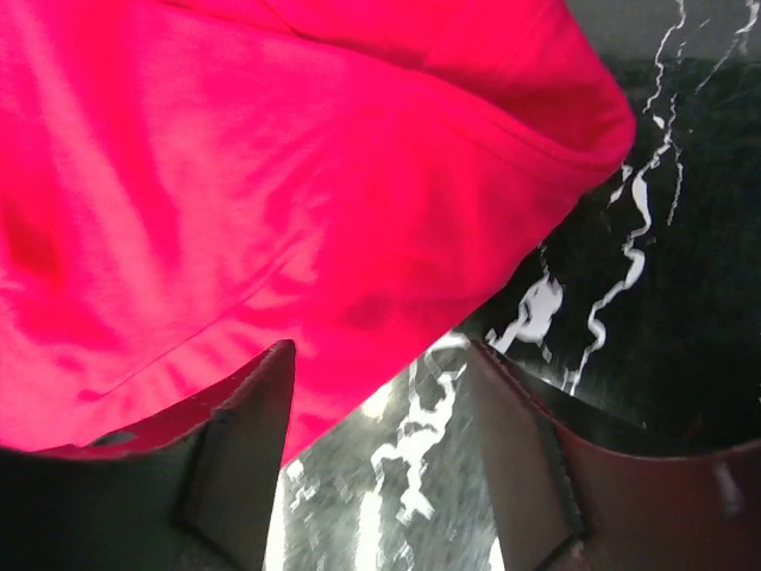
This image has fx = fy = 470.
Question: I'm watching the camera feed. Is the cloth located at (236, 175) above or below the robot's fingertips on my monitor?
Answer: above

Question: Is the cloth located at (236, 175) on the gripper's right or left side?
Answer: left

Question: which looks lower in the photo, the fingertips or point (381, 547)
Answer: point (381, 547)

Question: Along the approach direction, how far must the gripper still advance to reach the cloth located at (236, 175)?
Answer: around 5.7 centimeters

